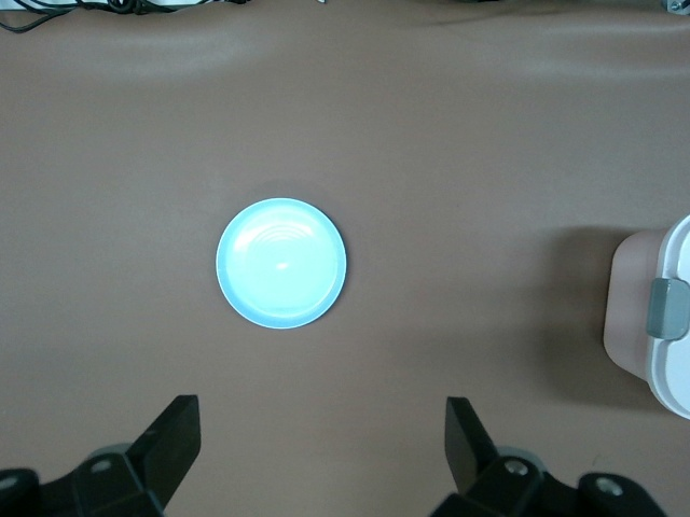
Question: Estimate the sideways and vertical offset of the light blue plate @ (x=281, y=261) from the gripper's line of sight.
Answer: left: 86 millimeters, then up: 26 millimeters

